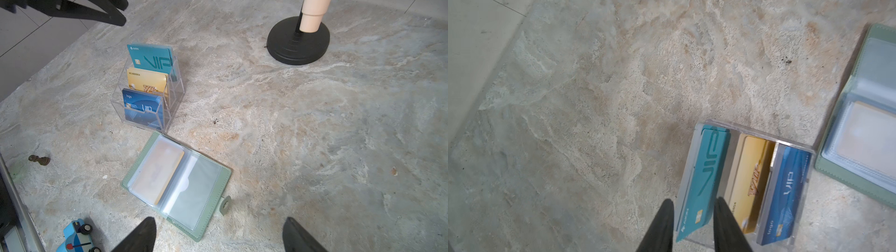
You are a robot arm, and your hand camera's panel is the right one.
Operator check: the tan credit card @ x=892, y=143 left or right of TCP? right
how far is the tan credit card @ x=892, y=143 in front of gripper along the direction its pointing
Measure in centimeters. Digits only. 8
